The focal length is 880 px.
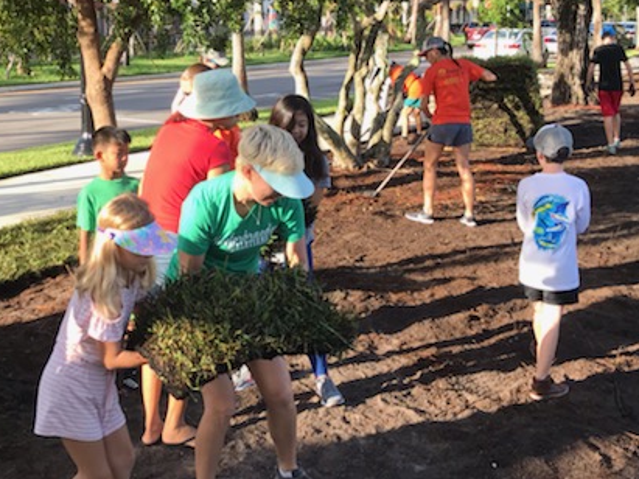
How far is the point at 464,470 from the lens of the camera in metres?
4.11

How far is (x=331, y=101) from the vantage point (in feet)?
71.6

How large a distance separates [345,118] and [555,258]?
6.82 meters

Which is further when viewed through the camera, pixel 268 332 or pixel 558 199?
pixel 558 199

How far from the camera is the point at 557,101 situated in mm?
19971

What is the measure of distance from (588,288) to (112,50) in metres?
4.31

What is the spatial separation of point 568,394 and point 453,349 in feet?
2.68

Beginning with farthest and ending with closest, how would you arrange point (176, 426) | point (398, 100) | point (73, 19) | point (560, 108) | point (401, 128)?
1. point (560, 108)
2. point (401, 128)
3. point (398, 100)
4. point (73, 19)
5. point (176, 426)

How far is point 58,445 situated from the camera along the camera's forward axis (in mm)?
4141

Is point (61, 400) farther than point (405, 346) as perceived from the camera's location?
No

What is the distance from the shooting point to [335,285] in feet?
21.6

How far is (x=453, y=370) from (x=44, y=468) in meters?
2.38

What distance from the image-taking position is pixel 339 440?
170 inches

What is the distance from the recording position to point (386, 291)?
652cm

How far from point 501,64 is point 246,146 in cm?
1016

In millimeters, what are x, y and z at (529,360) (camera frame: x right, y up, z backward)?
(1216, -697, -5404)

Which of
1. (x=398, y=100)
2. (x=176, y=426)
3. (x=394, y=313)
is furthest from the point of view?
(x=398, y=100)

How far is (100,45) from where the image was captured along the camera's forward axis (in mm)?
7750

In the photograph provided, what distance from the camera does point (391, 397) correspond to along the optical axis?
15.8 feet

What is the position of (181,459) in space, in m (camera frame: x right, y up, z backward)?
(-0.64, -1.01, -4.10)

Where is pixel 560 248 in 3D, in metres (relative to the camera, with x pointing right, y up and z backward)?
(1.21, -0.04, -4.65)

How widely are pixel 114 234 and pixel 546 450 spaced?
7.95 ft
